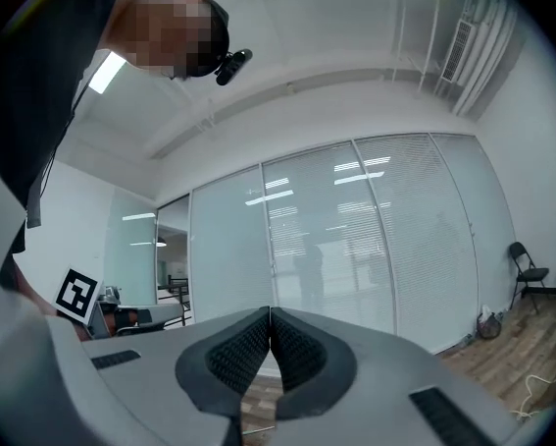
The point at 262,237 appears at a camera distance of 145 cm.
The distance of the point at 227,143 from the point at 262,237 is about 148 cm.
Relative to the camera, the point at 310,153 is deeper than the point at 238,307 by 25 cm.
